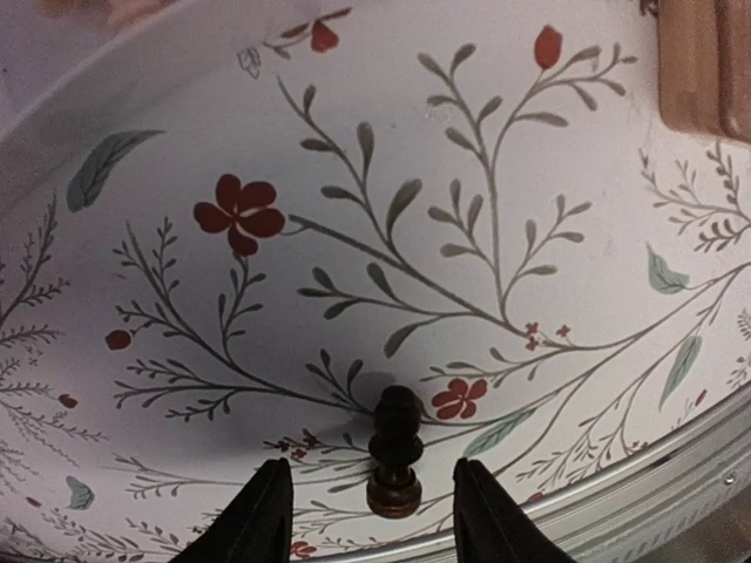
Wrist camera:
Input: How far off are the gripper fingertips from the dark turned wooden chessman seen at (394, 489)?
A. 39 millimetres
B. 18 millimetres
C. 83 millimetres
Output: B. 18 millimetres
